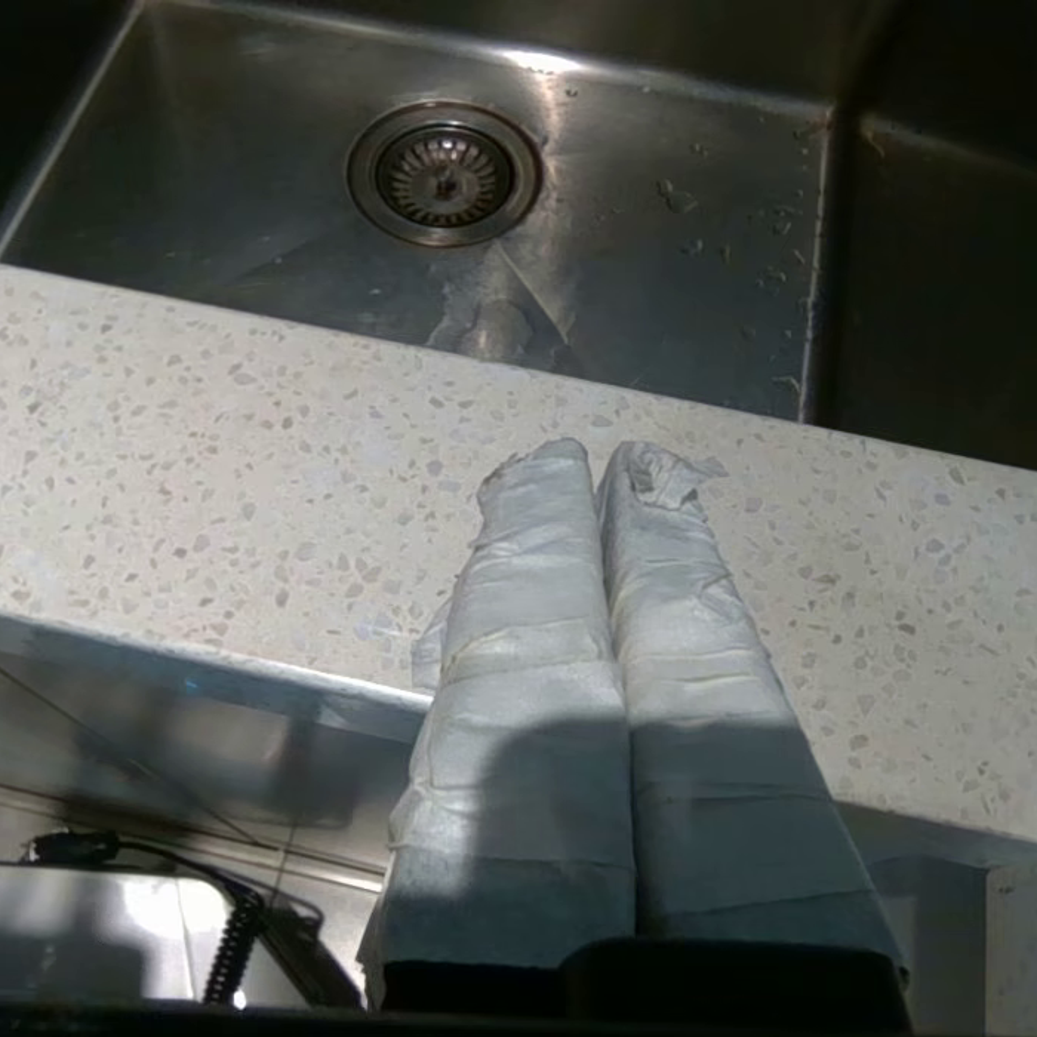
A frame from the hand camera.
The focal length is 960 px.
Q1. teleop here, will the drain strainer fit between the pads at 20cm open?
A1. Yes.

